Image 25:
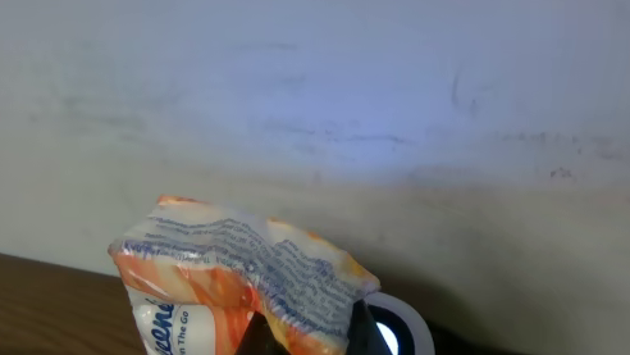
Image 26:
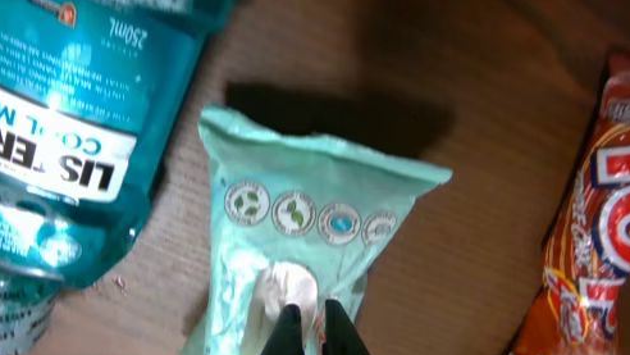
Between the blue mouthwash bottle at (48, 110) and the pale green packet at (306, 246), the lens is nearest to the blue mouthwash bottle.
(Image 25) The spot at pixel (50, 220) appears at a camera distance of 29.8 centimetres.
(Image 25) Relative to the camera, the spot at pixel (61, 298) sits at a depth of 30.9 centimetres.
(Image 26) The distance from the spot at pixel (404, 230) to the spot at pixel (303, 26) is 9.0 centimetres.
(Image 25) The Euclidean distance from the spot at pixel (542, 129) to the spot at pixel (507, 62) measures 3.0 centimetres.
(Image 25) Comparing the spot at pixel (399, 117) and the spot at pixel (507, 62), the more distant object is the spot at pixel (399, 117).
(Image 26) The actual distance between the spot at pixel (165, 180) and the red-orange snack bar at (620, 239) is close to 16.7 centimetres.
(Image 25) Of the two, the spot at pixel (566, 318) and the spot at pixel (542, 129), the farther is the spot at pixel (566, 318).
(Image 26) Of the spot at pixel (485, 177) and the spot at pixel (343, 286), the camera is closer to the spot at pixel (343, 286).
